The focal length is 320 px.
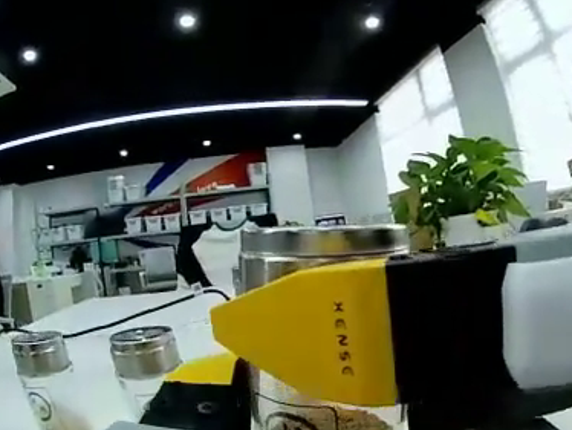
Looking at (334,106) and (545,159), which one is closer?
(545,159)

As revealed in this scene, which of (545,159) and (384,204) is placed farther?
(384,204)

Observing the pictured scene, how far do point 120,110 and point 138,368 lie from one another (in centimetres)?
472.6

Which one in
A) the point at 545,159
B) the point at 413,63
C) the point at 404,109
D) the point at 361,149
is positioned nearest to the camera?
the point at 545,159

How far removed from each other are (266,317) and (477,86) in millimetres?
3114

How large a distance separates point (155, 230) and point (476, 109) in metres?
4.833

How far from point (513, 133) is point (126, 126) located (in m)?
5.076

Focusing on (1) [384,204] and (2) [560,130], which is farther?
(1) [384,204]

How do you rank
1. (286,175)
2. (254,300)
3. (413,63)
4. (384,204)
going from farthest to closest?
(286,175)
(384,204)
(413,63)
(254,300)

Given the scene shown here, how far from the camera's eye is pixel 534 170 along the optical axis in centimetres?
194.3

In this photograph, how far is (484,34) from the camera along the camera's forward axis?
2.131 m

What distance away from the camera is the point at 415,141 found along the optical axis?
3573mm

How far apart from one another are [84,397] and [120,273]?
519.9 cm

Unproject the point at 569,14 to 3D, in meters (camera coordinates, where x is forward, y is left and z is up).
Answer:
(1.256, -1.944, 1.459)

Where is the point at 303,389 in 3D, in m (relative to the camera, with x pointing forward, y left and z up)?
(0.056, -0.002, -0.034)

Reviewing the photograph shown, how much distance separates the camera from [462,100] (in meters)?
2.609

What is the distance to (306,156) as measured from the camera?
581.6 centimetres

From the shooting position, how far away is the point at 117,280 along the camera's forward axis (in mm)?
4748

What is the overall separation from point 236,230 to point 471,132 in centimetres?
243.3

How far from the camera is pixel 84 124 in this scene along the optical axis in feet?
11.218

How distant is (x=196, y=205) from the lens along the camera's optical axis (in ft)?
17.220

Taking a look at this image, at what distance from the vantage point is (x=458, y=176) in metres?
0.764

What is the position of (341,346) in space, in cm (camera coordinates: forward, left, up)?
(5.1, -0.9, -2.3)
